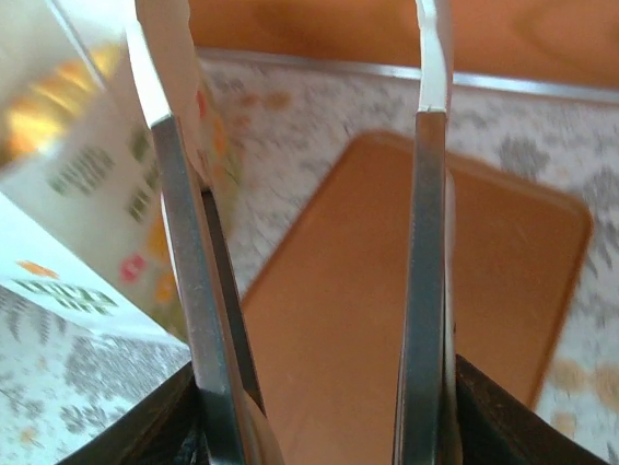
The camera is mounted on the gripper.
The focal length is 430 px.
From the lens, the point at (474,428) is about 7 cm away.
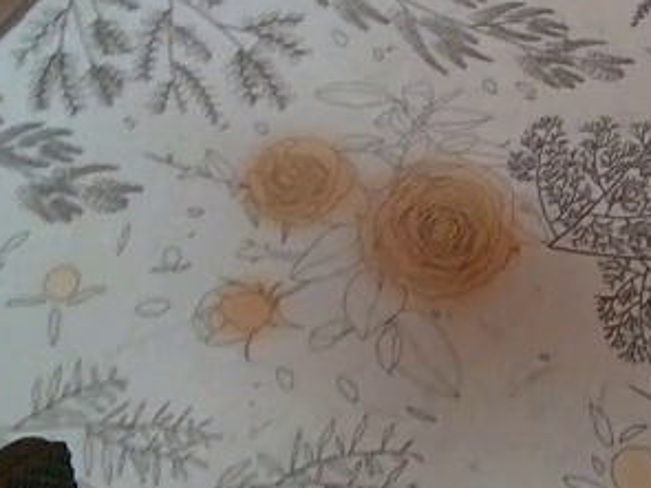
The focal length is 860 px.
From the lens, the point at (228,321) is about 22 cm away.
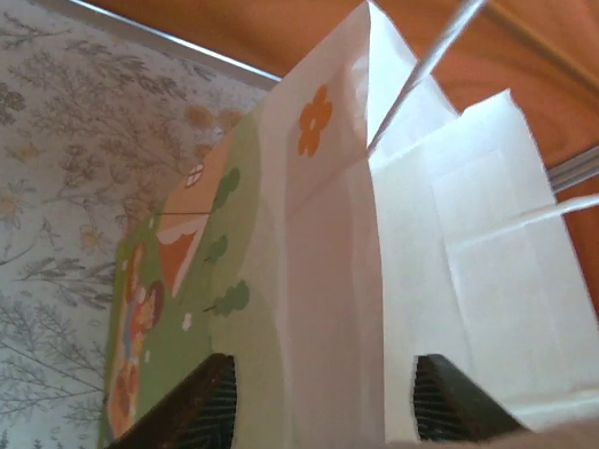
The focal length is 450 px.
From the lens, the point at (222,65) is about 48 cm away.
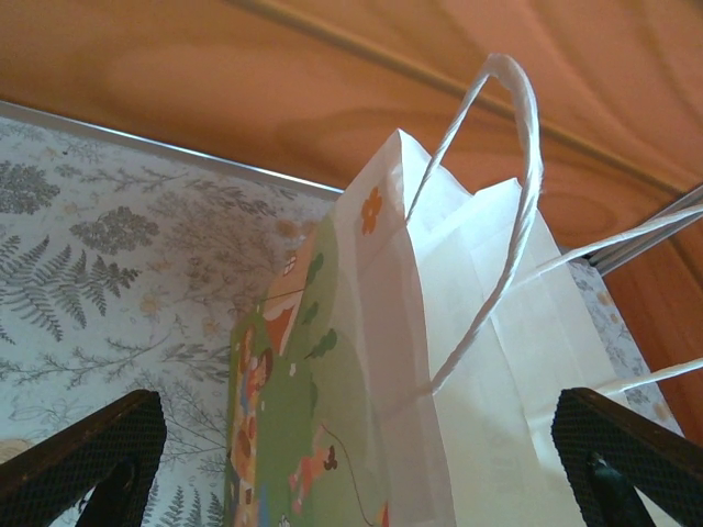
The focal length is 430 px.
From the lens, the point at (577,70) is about 52 cm away.
